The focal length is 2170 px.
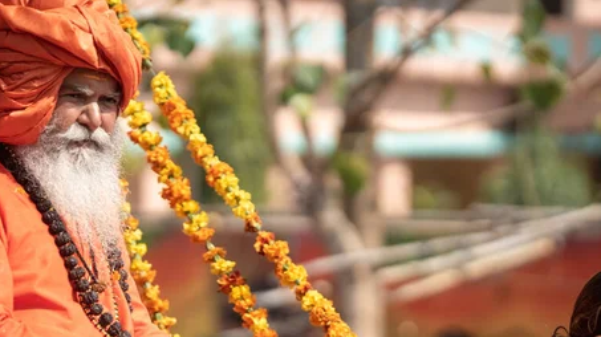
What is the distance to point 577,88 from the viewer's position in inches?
643

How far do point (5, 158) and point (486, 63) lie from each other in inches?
267

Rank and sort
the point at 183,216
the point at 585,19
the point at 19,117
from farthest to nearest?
the point at 585,19 > the point at 183,216 > the point at 19,117

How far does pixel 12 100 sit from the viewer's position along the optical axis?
18.5ft

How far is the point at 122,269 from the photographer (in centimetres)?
640

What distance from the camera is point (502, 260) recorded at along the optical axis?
72.8 ft

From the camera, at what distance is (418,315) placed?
24.5m

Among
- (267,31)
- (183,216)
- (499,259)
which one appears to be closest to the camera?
(183,216)

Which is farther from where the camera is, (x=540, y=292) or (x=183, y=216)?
(x=540, y=292)

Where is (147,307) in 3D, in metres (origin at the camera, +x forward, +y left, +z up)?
(7.17, 0.50, -0.46)

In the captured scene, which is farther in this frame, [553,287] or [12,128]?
[553,287]

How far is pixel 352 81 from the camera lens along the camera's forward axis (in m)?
13.4

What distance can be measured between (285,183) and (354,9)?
1731 cm

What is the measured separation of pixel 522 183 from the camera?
1080 inches

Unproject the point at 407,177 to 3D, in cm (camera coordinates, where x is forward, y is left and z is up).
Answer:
(3236, -160, -13)

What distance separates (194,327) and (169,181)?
61.0ft

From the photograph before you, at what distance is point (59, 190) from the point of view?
232 inches

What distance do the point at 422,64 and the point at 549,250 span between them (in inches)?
335

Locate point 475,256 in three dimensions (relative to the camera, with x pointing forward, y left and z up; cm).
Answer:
(1502, -121, -61)

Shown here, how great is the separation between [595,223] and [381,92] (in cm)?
784

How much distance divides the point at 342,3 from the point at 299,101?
3081 millimetres

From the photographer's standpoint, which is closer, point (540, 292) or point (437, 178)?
point (540, 292)

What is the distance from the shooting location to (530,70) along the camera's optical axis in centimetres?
1593
